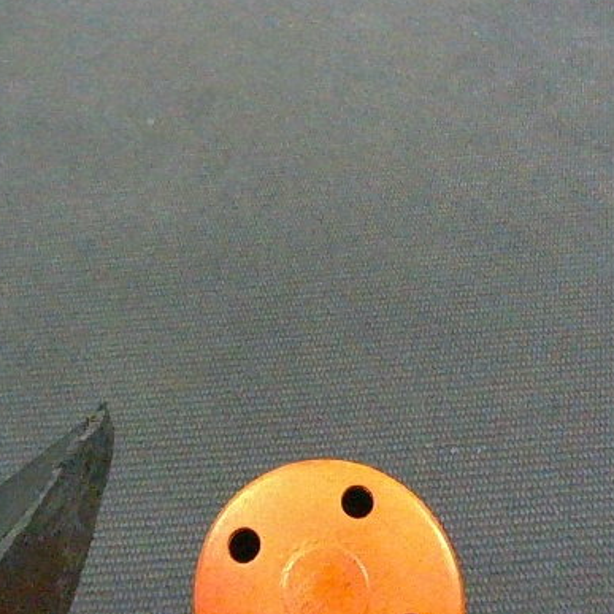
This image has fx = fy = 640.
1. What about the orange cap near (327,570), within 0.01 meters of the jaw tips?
no
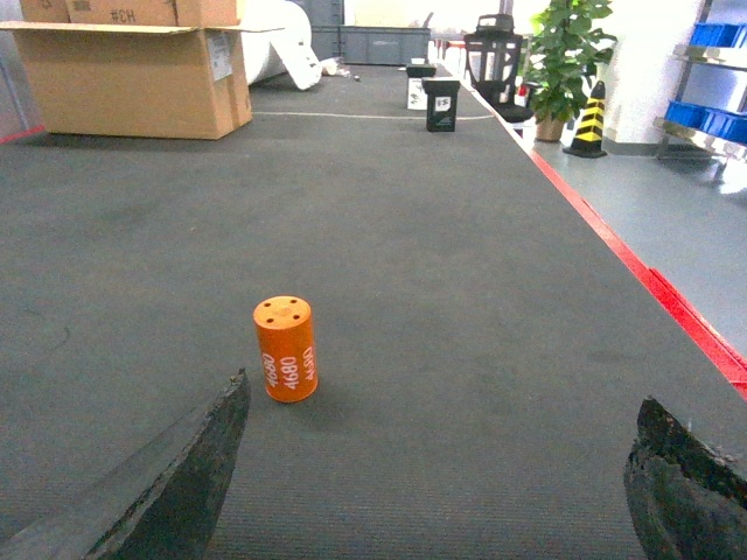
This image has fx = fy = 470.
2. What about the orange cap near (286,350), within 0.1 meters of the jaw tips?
no
